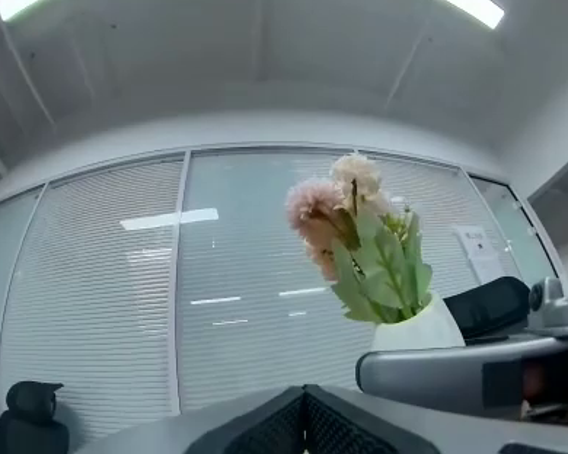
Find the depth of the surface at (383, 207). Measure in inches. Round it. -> ~7 in
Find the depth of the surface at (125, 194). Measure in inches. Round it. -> ~44 in
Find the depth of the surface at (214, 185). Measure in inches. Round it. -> ~47 in
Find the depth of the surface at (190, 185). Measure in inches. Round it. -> ~47 in
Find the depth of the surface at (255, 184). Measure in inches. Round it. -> ~48 in
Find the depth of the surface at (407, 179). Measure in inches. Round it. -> ~55 in
